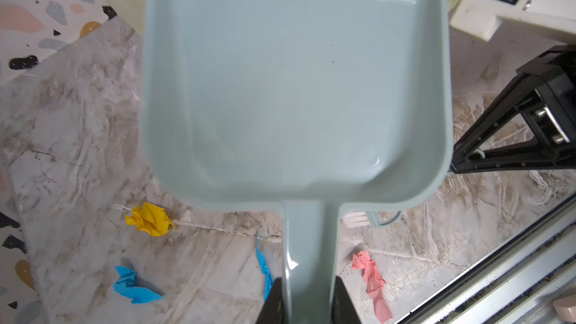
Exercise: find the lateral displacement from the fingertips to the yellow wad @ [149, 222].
left 24.1 cm
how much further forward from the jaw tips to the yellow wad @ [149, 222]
21.2 cm
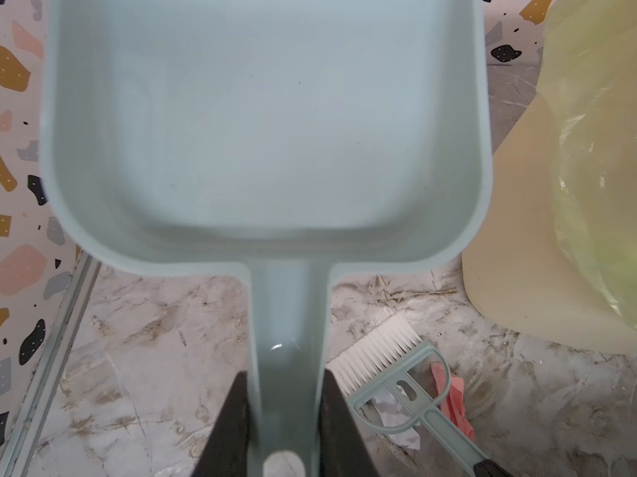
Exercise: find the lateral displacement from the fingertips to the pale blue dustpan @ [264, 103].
left 0.4 cm
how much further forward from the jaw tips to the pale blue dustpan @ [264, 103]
5.0 cm
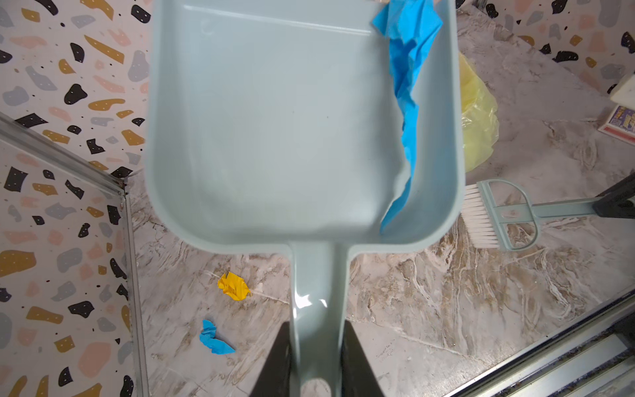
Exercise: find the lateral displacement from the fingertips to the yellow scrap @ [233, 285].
left 15.9 cm
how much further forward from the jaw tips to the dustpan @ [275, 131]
4.7 cm
